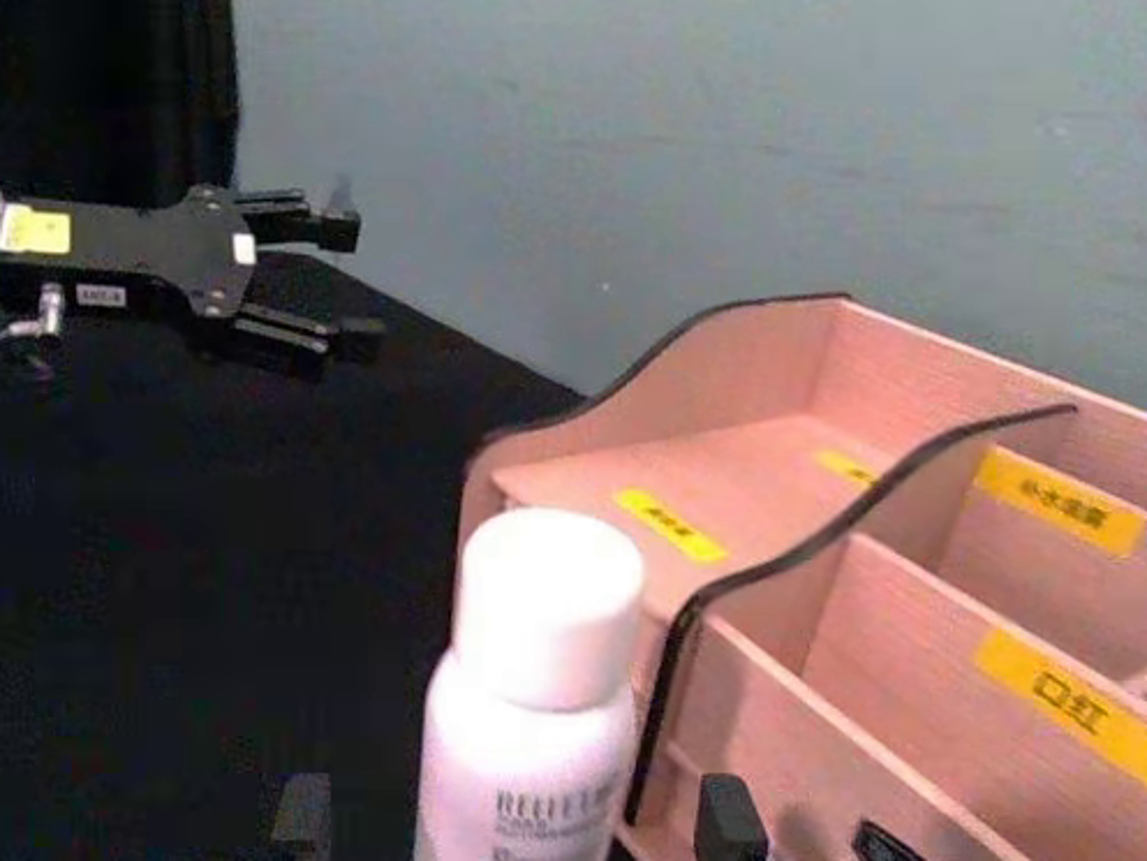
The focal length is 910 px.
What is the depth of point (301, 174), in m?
0.876
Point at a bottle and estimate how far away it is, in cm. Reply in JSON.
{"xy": [526, 725], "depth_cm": 17.2}
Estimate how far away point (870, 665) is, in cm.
27.8
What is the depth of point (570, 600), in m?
0.161
